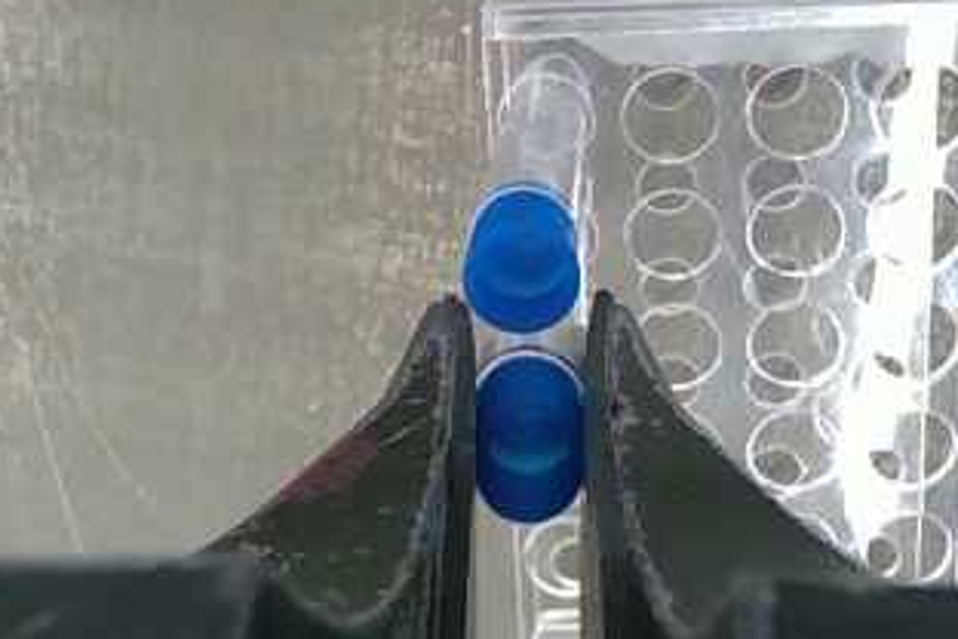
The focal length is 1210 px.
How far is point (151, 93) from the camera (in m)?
0.218
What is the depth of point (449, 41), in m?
0.214
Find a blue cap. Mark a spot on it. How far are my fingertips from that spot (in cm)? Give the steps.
Where the fingertips would meet: at (543, 333), depth ≈ 14.9 cm
Blue cap: at (523, 253), depth ≈ 12.8 cm
Ahead = object depth - fingertip depth = 12.8 - 14.9 = -2.1 cm
Right of the fingertips ≈ -0.2 cm
Down from the fingertips ≈ -1.1 cm
Total distance = √(ahead² + right² + down²) = √((-2.1)² + (-0.2)² + (-1.1)²) = 2.4 cm
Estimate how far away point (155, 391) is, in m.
0.234
